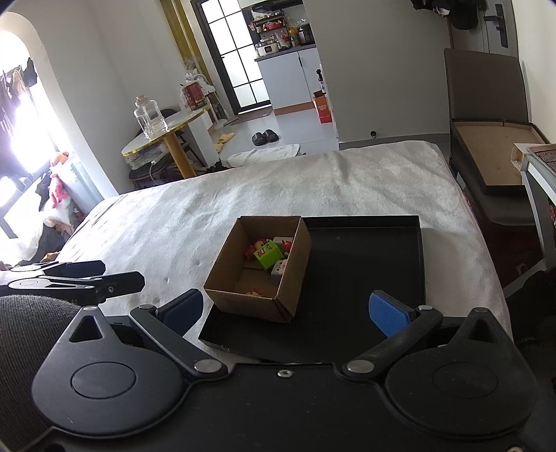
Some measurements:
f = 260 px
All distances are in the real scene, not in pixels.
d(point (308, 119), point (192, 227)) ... 198 cm.
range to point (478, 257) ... 39 cm.
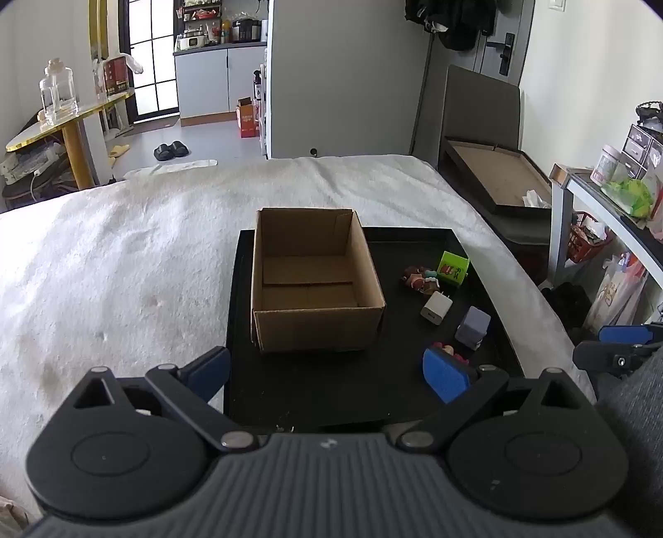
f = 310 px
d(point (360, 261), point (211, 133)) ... 225 cm.
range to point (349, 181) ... 72 cm.
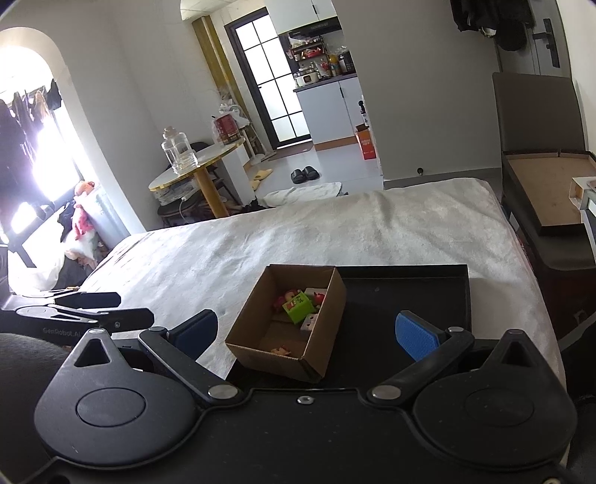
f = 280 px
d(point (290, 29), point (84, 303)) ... 290 cm.
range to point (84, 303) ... 21 cm.
